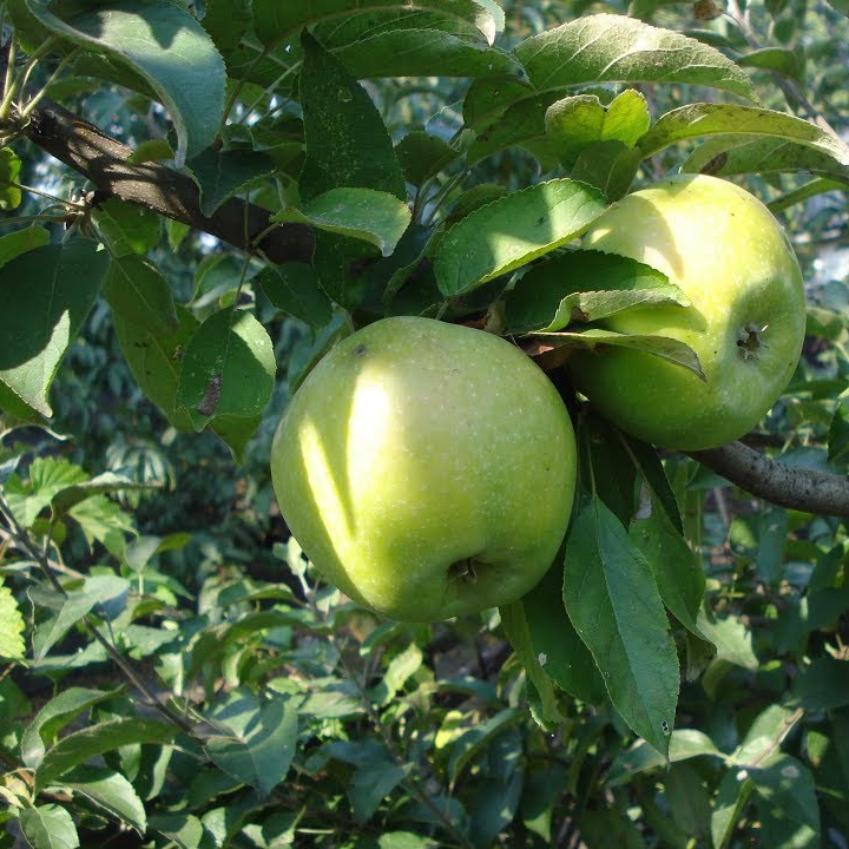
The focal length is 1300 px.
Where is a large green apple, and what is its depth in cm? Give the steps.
Location: (425, 471)
Opposite edges: (322, 361), (537, 581)
Size in the image = sqrt((537 - 322)^2 + (581 - 361)^2) = 308 px
Actual size ≈ 7.8 cm
Depth = focal length * actual size / size in the image = 1300 * 7.8 / 308 = 32.9 cm
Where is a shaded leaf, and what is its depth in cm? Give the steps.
Location: (623, 619)
Opposite edges: (583, 505), (665, 750)
Size in the image = sqrt((665 - 583)^2 + (750 - 505)^2) = 258 px
Actual size ≈ 6.9 cm
Depth = focal length * actual size / size in the image = 1300 * 6.9 / 258 = 34.8 cm
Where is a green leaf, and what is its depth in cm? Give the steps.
Location: (603, 64)
Opposite edges: (469, 87), (726, 58)
Size in the image = sqrt((726 - 469)^2 + (87 - 58)^2) = 259 px
Actual size ≈ 7.3 cm
Depth = focal length * actual size / size in the image = 1300 * 7.3 / 259 = 36.6 cm
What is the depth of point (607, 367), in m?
0.360
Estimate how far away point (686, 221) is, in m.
0.362
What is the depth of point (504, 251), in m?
0.340
